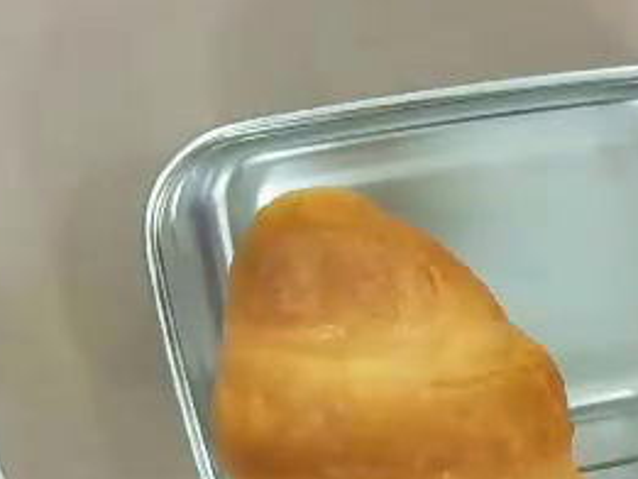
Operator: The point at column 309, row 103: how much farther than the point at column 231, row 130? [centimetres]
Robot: 5.7 cm
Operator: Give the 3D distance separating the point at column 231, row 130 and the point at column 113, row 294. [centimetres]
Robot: 9.6 cm
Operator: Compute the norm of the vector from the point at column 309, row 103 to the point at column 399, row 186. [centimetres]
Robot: 3.9 cm
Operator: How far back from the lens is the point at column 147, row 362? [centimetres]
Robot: 29.9 cm
